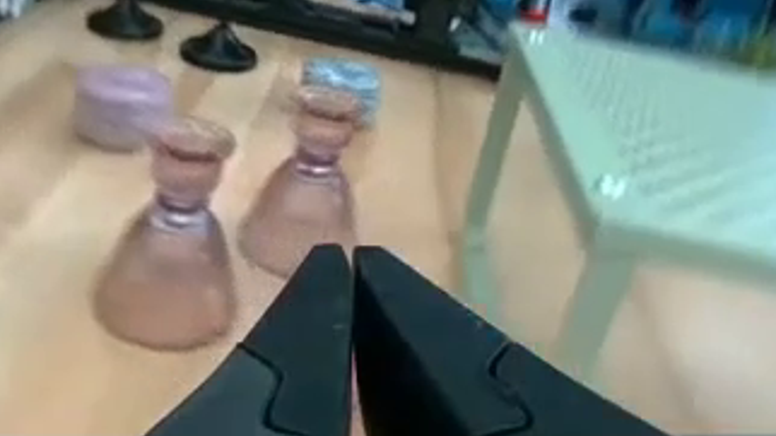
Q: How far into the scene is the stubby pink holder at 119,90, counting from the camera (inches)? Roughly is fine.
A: 19in
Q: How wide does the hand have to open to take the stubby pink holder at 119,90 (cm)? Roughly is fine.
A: 6cm
